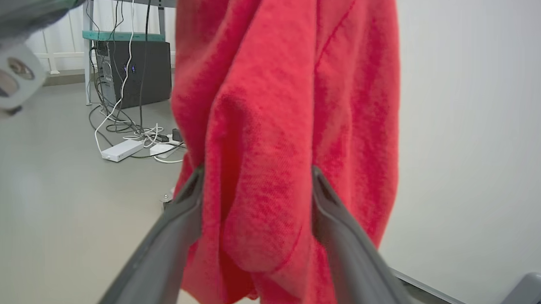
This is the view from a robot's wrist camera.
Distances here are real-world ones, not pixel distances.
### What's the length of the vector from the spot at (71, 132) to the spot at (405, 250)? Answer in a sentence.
The straight-line distance between the spot at (71, 132) and the spot at (405, 250) is 5.5 ft.

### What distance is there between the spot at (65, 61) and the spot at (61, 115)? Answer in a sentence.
As the crow flies, the spot at (65, 61) to the spot at (61, 115) is 3.7 ft.

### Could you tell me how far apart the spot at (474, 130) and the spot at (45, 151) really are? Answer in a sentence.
The Euclidean distance from the spot at (474, 130) to the spot at (45, 151) measures 5.3 ft.

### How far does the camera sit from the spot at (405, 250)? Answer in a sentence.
The scene depth at the spot at (405, 250) is 2.0 ft.

